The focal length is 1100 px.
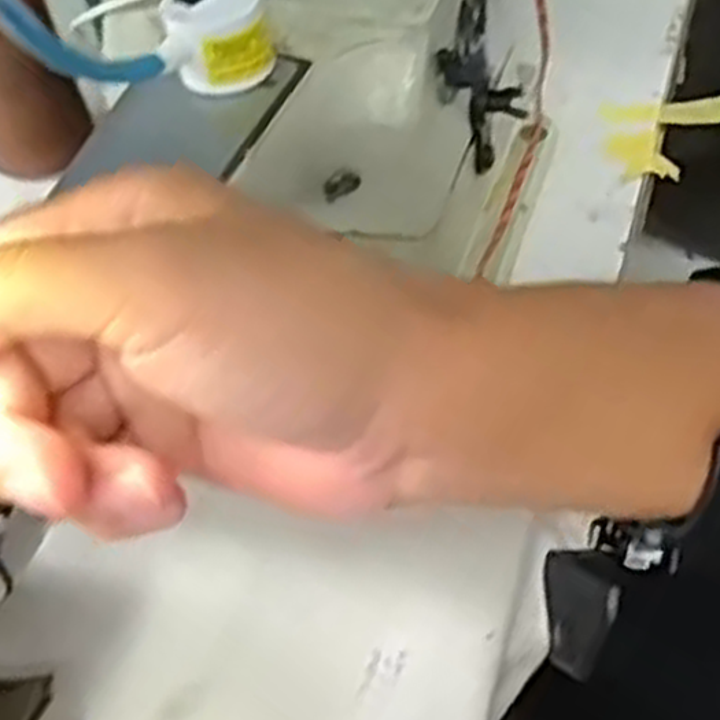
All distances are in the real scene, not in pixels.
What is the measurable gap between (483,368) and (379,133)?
215mm

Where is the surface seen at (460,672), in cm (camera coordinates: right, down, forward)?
(3.6, 10.7, 39.4)

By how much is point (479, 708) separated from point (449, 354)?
0.19 metres

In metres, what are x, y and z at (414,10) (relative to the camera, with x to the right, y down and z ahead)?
(0.021, -0.138, 0.422)

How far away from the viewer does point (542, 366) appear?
0.25 metres

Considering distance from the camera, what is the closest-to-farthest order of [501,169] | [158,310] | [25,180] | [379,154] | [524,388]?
[158,310] → [524,388] → [379,154] → [501,169] → [25,180]

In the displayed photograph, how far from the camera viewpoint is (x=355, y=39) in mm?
430

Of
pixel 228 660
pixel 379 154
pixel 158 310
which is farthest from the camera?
pixel 379 154

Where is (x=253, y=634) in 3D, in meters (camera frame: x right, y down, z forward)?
(-0.037, 0.096, 0.409)

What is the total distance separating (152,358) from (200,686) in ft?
0.68

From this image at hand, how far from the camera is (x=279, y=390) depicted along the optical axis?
0.774 feet

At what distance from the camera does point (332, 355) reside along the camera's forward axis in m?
0.24

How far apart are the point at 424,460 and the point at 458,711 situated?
166 mm

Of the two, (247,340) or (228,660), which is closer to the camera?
(247,340)

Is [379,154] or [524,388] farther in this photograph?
[379,154]

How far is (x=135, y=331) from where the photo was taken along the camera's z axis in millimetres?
227

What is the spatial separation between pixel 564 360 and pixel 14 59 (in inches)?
16.98

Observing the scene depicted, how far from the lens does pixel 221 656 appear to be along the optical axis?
408 millimetres

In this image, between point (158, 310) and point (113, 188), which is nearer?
point (158, 310)

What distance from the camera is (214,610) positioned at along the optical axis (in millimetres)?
416

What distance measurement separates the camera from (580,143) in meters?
0.60

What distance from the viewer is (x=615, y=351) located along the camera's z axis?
25.4 centimetres

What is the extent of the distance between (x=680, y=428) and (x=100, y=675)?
242mm
